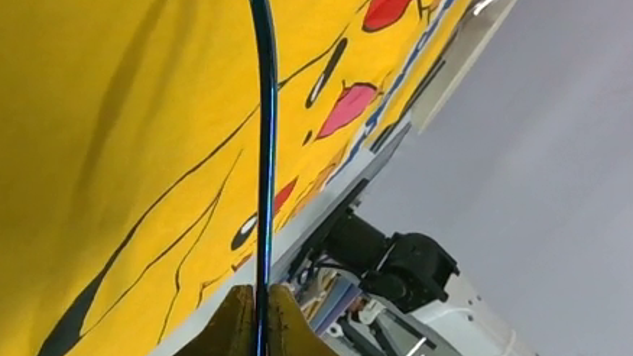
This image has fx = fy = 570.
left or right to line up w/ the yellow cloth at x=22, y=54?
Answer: left
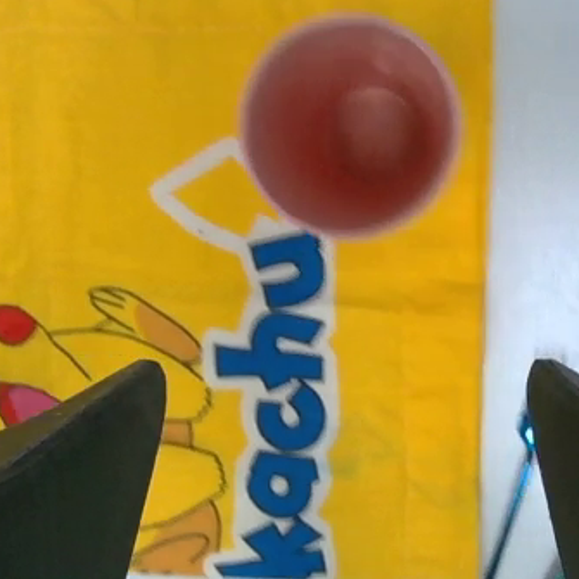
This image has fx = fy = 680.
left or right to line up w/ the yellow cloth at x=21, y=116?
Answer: left
